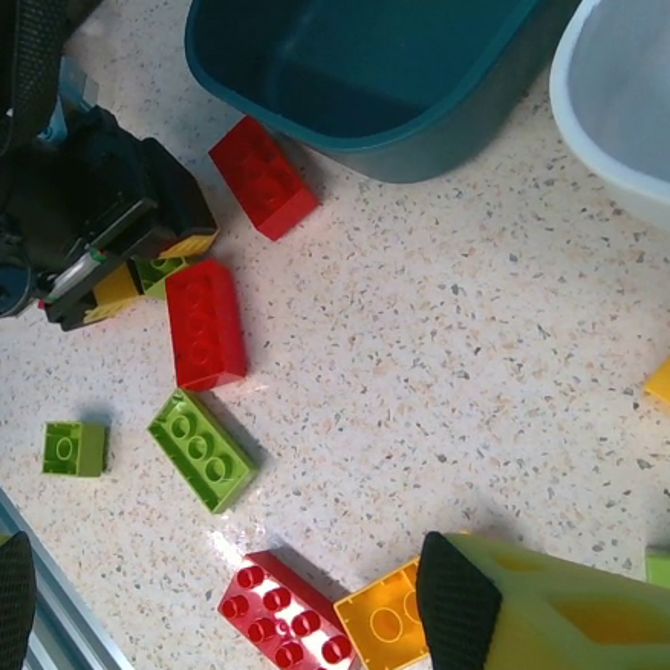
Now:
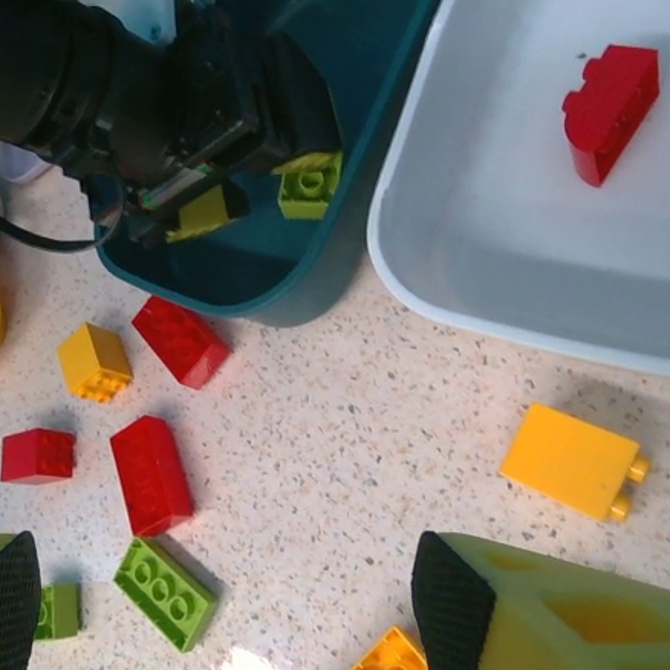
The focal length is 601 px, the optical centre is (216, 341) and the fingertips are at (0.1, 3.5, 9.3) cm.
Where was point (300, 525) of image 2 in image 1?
[367, 407]
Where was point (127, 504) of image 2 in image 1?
[175, 352]
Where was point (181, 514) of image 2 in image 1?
[232, 373]
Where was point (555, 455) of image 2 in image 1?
out of view
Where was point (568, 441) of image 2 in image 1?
out of view
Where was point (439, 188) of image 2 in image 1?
[647, 28]
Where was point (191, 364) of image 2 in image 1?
[272, 211]
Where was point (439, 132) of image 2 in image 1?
out of view
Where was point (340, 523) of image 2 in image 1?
[415, 413]
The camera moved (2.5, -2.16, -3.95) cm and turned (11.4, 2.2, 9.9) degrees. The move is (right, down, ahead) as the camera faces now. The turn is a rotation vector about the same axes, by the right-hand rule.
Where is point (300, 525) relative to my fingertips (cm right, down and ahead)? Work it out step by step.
Match in image 1: (367, 407)
Lens distortion: small
Without the rotation = (367, 407) rotated by (-11.4, -2.2, -9.9) degrees = (368, 504)
Shift in x = 368 − 300 = 68 px
Pixels from centre = 368 − 216 = 152 px
Depth = (focal length × move right − pixels from centre × move ahead) ÷ shift = (601 × 2.5 − 152 × (-3.95)) ÷ 68 = (1502.5 − (-600.4)) ÷ 68 = 2102.9 ÷ 68 = 30.9 cm
Right of the camera = (x − centre x) × depth ÷ focal length = (300 − 216) × 30.9 ÷ 601 = 4.3 cm
Down from the camera = (y − centre y) × depth ÷ focal length = (525 − 341) × 30.9 ÷ 601 = 9.5 cm
Offset = (right, down, depth) − fingertips = (4.3, 9.5, 30.9) − (0.1, 3.5, 9.3) = (4.2, 6.0, 21.6) cm
Between the fingers? no
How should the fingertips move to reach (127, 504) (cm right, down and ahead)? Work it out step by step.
Match in image 1: (175, 352)
Lens distortion: small
Without the rotation = (175, 352) rotated by (-11.4, -2.2, -9.9) degrees = (164, 483)
Shift in x = 164 − 127 = 37 px
Pixels from centre = 164 − 216 = -52 px
Depth = (focal length × move right − pixels from centre × move ahead) ÷ shift = (601 × 2.5 − (-52) × (-3.95)) ÷ 37 = (1502.5 − 205.4) ÷ 37 = 1297.1 ÷ 37 = 35.1 cm
Right of the camera = (x − centre x) × depth ÷ focal length = (127 − 216) × 35.1 ÷ 601 = -5.2 cm
Down from the camera = (y − centre y) × depth ÷ focal length = (504 − 341) × 35.1 ÷ 601 = 9.5 cm
Offset = (right, down, depth) − fingertips = (-5.2, 9.5, 35.1) − (0.1, 3.5, 9.3) = (-5.3, 6.0, 25.8) cm
Between the fingers? no
